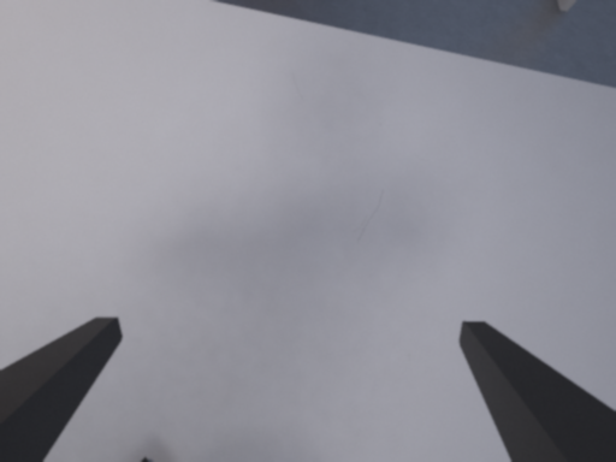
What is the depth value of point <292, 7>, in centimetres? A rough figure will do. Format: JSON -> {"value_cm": 123}
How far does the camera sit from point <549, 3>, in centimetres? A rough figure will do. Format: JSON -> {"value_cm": 152}
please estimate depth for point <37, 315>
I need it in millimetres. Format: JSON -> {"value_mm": 193}
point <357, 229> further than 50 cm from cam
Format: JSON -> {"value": false}
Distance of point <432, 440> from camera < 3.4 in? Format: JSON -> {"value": false}
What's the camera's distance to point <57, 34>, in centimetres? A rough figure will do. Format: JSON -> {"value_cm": 26}
